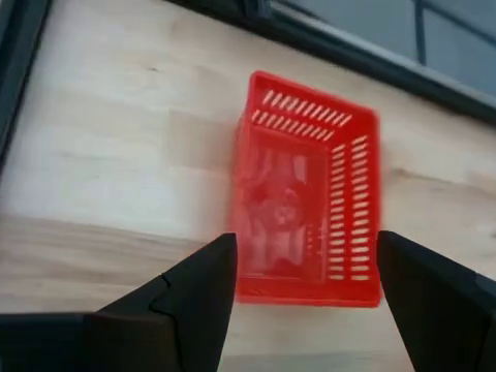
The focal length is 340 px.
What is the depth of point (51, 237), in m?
0.21
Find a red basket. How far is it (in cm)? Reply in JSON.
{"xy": [303, 211], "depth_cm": 28.8}
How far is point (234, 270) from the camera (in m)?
0.10
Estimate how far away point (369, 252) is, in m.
0.25
